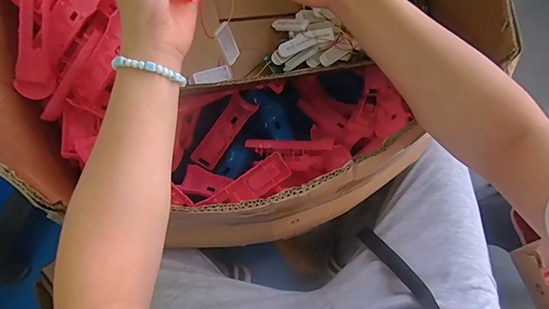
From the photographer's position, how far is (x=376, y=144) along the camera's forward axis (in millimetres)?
556

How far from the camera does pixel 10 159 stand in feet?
1.373

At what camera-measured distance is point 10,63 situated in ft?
1.702

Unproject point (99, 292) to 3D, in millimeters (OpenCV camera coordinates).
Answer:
(-130, 103, 267)

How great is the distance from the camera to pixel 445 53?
33.0 centimetres

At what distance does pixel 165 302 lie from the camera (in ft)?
1.622

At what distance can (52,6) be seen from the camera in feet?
1.686

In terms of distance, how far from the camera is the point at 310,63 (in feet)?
1.767

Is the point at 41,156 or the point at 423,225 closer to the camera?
the point at 41,156

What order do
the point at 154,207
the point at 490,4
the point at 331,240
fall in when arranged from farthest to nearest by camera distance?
the point at 331,240 > the point at 490,4 > the point at 154,207

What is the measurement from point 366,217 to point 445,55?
1.815 feet

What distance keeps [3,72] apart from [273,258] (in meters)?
0.776

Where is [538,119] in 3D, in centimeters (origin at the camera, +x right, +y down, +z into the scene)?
(23.4, -3.1, 31.9)

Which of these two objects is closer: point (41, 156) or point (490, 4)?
point (490, 4)

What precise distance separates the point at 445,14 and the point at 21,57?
2.023ft

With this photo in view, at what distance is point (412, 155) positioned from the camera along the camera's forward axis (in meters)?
0.628

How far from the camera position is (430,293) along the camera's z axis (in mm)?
481

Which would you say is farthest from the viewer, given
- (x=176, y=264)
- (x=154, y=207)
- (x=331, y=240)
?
(x=331, y=240)

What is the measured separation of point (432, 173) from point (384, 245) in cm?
15.4

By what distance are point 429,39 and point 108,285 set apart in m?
0.345

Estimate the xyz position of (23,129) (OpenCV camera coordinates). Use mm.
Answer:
(-339, -33, 486)

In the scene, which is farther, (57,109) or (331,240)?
(331,240)

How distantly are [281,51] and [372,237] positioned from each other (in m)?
0.321
